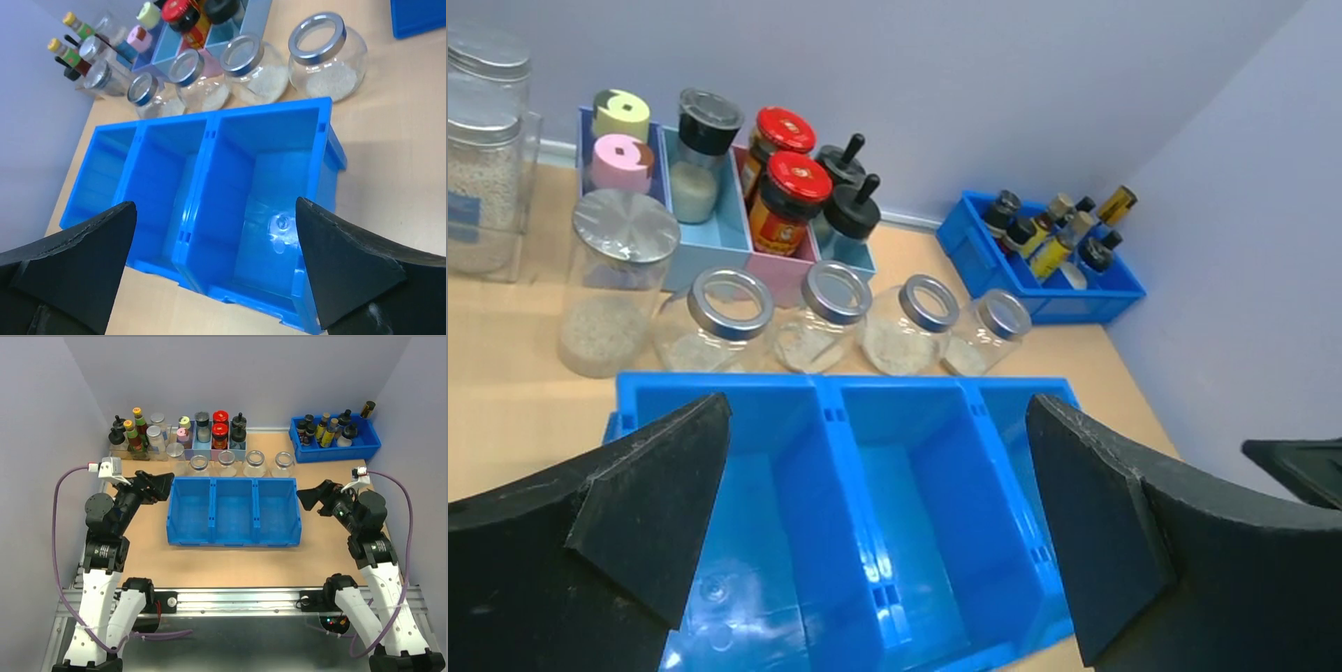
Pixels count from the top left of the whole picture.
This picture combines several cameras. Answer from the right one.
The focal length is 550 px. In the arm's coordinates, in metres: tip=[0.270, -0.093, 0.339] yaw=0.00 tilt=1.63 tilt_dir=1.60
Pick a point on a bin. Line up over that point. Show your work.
Bin: at (828, 385)
Where the gripper would land: (648, 665)
Gap right in the image ≈ 0.063 m
Gap up in the image ≈ 0.181 m
Image right, in the arm's axes = (cos(yaw), sin(yaw)) = (cos(0.00), sin(0.00)) = (1.000, 0.000)
Image up, in the arm's axes = (-sin(yaw), cos(yaw)) = (0.000, 1.000)
Move = gap right × image right + gap up × image up = 0.063 × (1.000, 0.000) + 0.181 × (0.000, 1.000) = (0.063, 0.181) m
Goal = tip + move = (0.270, -0.093) + (0.063, 0.181) = (0.333, 0.088) m
Length of the move = √(0.063² + 0.181²) = 0.192 m
Lined up already (within 0.02 m)? 0.192 ≥ 0.02, so no
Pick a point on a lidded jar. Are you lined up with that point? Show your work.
Lidded jar: at (622, 274)
Where the gripper would land: (648, 665)
Gap right in the image ≈ -0.100 m
Gap up in the image ≈ 0.197 m
Image right, in the arm's axes = (cos(yaw), sin(yaw)) = (cos(0.00), sin(0.00)) = (1.000, 0.000)
Image up, in the arm's axes = (-sin(yaw), cos(yaw)) = (0.000, 1.000)
Move = gap right × image right + gap up × image up = -0.100 × (1.000, 0.000) + 0.197 × (0.000, 1.000) = (-0.100, 0.197) m
Goal = tip + move = (0.270, -0.093) + (-0.100, 0.197) = (0.170, 0.104) m
Length of the move = √((-0.100)² + 0.197²) = 0.221 m
Lined up (within 0.02 m)? 0.221 ≥ 0.02, so no
